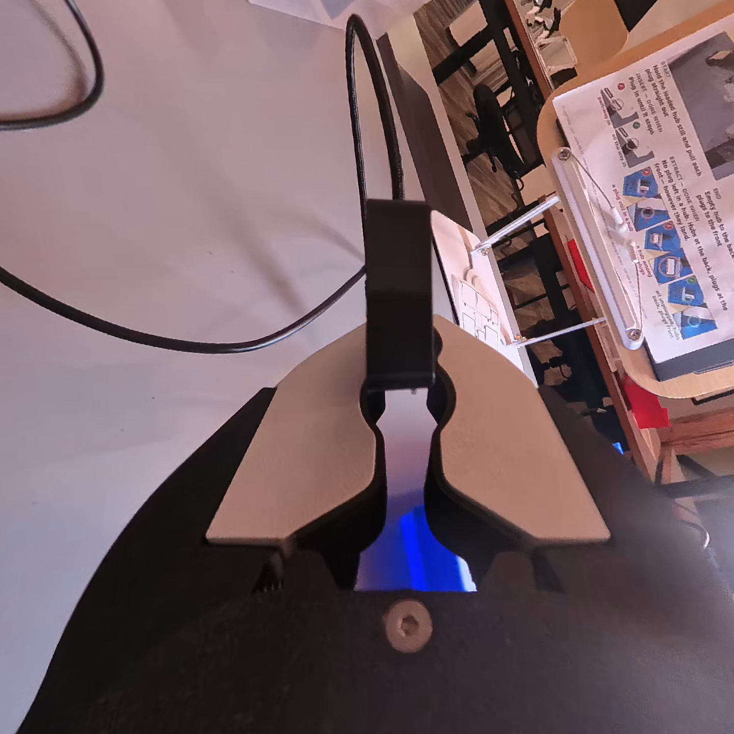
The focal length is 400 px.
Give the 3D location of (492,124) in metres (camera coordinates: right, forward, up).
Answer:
(0.775, 2.256, 1.480)

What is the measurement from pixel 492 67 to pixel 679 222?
18.459ft

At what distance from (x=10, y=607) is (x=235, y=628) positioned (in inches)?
5.09

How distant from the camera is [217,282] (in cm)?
22.3

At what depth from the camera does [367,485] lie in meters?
0.073

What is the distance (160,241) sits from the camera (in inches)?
8.11

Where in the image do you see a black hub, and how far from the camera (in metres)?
(399, 285), 0.070 metres

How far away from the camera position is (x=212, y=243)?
0.748ft

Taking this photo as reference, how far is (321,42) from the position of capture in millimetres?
395

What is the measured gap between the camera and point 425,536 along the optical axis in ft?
0.780

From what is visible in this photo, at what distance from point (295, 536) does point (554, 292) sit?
179.6cm

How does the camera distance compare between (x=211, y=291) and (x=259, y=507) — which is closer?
(x=259, y=507)

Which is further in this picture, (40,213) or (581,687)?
(40,213)

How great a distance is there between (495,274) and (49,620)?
0.593 meters

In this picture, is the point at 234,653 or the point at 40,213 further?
the point at 40,213

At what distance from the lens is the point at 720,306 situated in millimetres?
336

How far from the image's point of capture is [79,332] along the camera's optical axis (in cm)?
17.0

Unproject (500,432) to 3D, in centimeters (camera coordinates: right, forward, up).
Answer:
(2.9, 8.1, -1.3)
